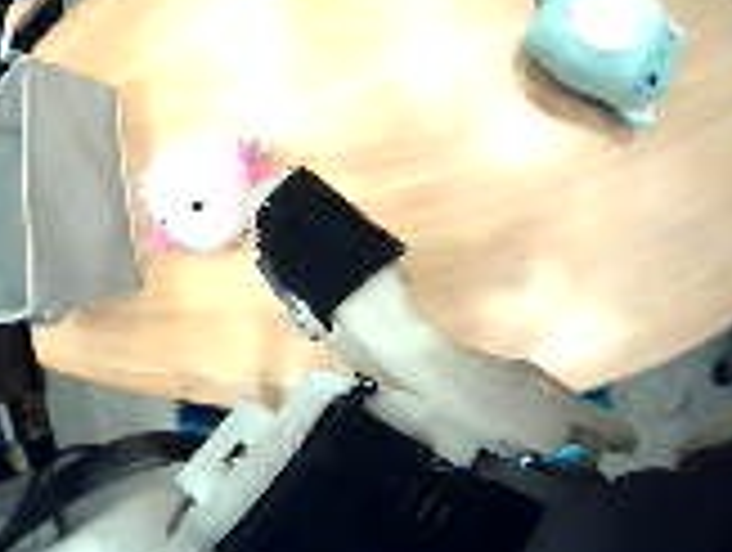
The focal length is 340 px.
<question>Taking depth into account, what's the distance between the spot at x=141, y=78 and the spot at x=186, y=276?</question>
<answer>301 millimetres</answer>
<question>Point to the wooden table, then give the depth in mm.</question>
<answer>x=419, y=33, 278 millimetres</answer>
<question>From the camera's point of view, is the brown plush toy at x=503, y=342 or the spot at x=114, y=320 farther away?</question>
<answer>brown plush toy not visible</answer>
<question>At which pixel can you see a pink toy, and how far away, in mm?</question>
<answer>x=195, y=195, 261 millimetres</answer>
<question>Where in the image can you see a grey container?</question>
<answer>x=56, y=190</answer>
